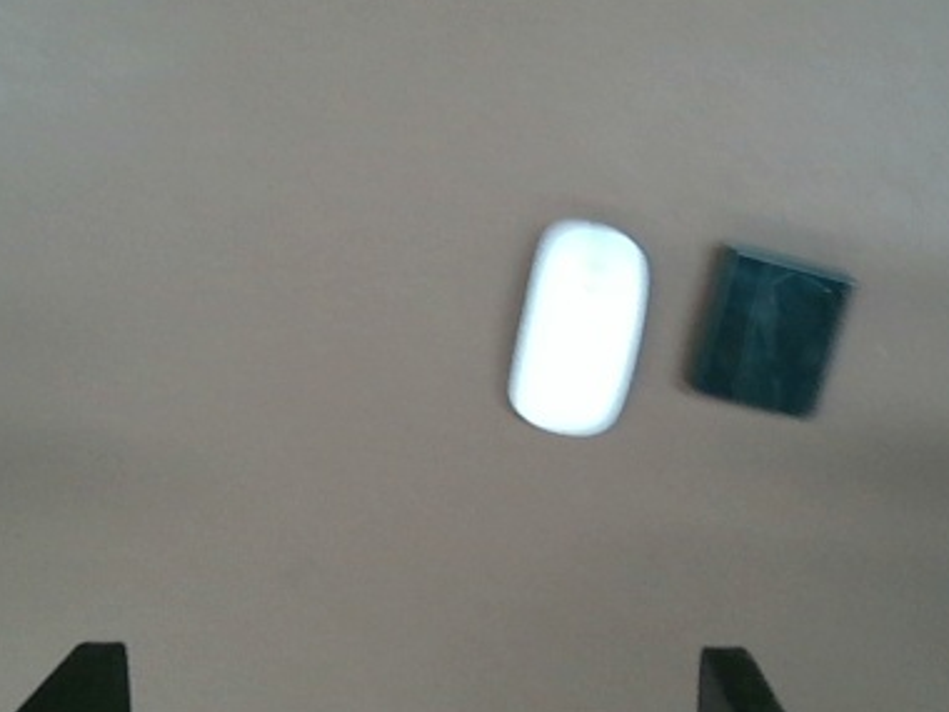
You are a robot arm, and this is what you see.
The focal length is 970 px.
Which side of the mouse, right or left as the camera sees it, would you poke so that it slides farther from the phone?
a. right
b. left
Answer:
a. right
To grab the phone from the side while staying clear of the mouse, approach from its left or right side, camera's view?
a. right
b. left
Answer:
a. right
